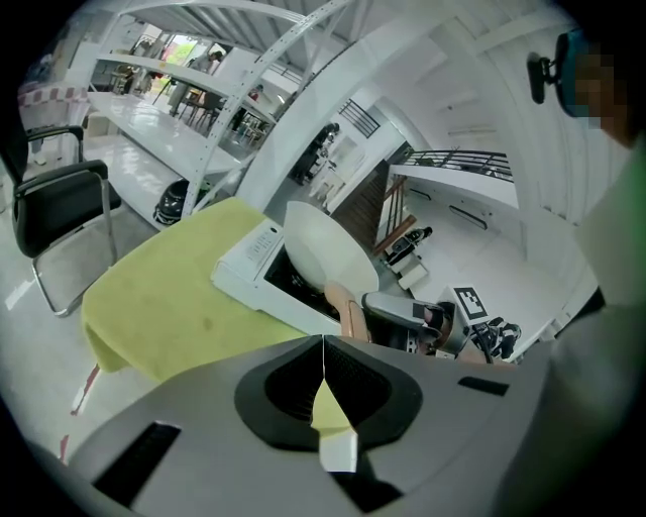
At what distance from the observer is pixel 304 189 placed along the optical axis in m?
3.31

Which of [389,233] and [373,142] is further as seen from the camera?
[373,142]

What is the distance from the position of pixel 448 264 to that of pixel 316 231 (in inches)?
136.72

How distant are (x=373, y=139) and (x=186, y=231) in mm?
6364

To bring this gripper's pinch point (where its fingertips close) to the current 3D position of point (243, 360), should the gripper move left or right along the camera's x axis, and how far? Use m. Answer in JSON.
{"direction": "left", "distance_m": 0.048}

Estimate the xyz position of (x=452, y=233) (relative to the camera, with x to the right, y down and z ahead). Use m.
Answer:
(2.972, -0.597, 2.774)

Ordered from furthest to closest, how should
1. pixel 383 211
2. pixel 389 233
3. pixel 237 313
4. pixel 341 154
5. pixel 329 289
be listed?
pixel 341 154, pixel 383 211, pixel 389 233, pixel 237 313, pixel 329 289

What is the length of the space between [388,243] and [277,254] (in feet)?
10.43

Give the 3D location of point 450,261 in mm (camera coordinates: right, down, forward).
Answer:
(2721, 14, 2622)

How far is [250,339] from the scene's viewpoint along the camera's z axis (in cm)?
25.9

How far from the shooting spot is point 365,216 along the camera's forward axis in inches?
135.62

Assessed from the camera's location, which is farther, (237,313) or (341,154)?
(341,154)

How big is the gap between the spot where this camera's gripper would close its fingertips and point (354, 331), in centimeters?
5.1

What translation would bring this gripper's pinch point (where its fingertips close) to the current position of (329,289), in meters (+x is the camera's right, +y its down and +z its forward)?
(0.006, -0.011, 0.113)

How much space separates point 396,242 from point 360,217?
963 mm

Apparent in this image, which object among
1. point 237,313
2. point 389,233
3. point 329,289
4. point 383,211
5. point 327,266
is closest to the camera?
point 329,289

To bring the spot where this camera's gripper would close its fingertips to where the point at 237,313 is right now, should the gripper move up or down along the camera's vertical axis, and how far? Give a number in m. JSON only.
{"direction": "down", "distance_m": 0.053}

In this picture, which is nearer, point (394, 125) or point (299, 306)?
point (299, 306)

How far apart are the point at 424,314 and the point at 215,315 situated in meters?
0.33

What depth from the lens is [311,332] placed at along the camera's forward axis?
1.125ft

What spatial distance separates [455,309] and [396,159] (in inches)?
265.10

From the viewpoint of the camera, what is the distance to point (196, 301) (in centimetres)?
23.4

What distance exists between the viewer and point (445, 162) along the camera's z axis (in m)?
2.92

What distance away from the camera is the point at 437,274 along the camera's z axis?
277.6cm

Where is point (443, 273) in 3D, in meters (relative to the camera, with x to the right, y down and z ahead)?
(2.562, 0.265, 2.665)

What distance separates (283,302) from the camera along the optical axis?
301mm

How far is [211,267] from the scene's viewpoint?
30.1 cm
